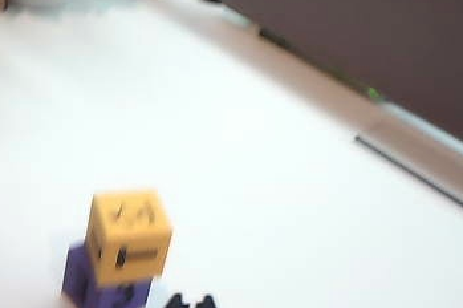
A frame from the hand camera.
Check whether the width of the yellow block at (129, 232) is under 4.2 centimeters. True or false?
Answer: false
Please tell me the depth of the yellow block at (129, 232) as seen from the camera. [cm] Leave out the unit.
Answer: 43.7
